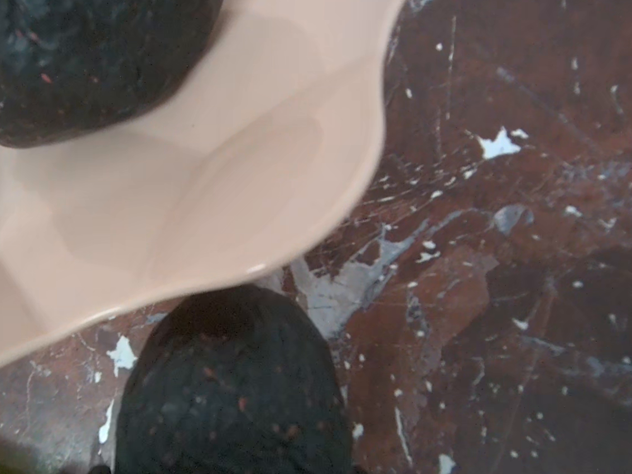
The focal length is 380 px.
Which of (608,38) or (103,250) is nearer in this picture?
(103,250)

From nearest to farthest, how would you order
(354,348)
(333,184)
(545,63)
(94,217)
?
1. (333,184)
2. (94,217)
3. (354,348)
4. (545,63)

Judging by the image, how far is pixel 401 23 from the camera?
0.15 m

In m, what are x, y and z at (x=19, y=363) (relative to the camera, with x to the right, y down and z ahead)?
(-0.104, 0.041, 0.109)

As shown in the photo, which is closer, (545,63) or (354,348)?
(354,348)

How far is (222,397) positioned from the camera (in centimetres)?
6.9

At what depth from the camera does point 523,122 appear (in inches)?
5.88

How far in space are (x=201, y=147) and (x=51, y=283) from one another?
0.177 ft

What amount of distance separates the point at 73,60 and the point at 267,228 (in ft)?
0.22

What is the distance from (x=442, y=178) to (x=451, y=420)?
73mm

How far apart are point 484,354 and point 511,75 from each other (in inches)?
3.47

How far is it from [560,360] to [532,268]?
0.03 meters

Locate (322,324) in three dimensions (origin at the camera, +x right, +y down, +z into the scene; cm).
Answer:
(0.1, 2.7, 12.8)

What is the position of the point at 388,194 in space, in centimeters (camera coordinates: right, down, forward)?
(2.2, -1.3, 13.9)

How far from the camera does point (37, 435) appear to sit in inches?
4.19

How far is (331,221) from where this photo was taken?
0.06 m

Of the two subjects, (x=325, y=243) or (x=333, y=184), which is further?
(x=325, y=243)

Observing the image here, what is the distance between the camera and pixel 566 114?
0.498 feet

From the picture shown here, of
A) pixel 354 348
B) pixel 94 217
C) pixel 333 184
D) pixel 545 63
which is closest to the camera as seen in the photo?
pixel 333 184

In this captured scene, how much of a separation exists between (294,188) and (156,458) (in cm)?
5.5

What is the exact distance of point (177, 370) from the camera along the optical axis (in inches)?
2.76

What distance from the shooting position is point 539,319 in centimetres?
13.9

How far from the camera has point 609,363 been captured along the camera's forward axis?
0.14 meters
